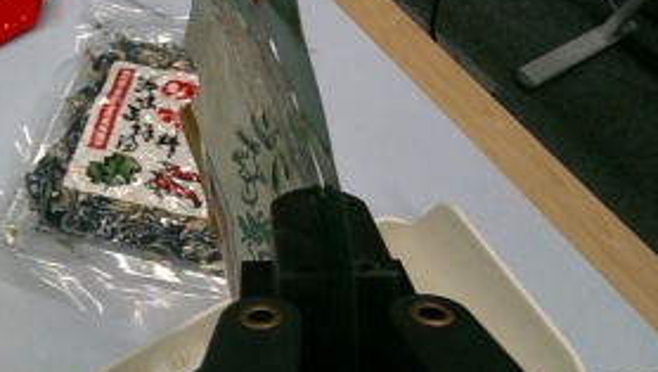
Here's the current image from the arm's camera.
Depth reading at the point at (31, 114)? In camera coordinates, the point at (31, 114) has a depth of 36.3 cm.
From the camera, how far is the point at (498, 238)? From where the picture was taken, the point at (498, 238) is about 41.2 cm away.
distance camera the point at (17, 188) In camera coordinates, the point at (17, 188) has a depth of 33.3 cm.
